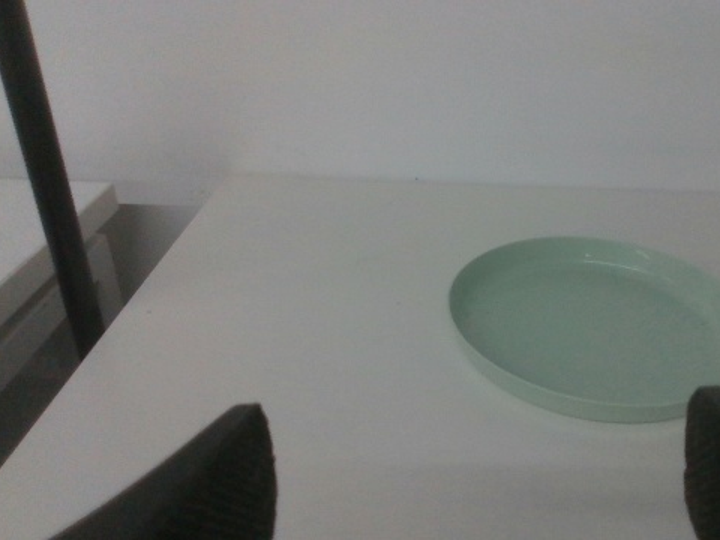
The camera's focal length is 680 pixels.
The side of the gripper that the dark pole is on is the left.
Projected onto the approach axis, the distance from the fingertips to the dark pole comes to 267 millimetres.
